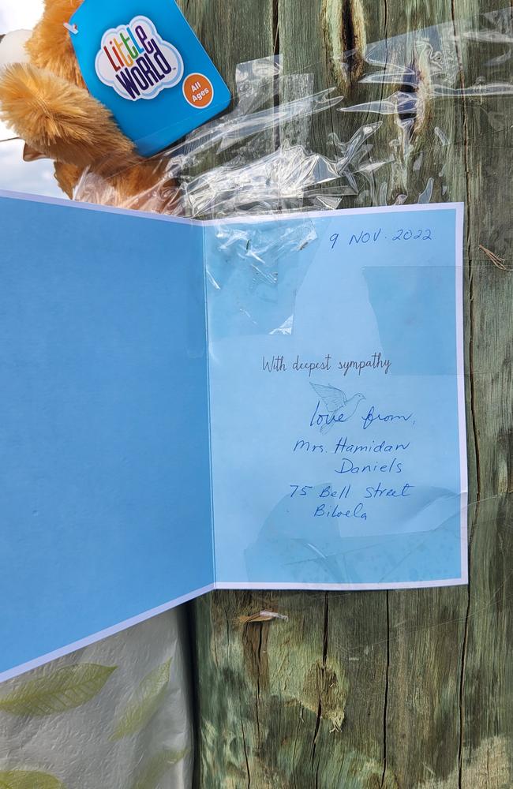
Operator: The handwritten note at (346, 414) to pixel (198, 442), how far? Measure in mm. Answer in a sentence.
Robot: I'd say 71 millimetres.
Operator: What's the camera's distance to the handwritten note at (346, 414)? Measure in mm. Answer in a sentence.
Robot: The depth is 296 millimetres.
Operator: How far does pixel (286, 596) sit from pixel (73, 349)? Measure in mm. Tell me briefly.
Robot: Roughly 157 millimetres.
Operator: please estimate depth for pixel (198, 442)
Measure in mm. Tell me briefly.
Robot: 300 millimetres.
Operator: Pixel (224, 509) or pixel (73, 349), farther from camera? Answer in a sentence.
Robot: The farther one is pixel (224, 509).
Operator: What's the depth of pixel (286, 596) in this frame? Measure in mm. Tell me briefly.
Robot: 311 millimetres or so.
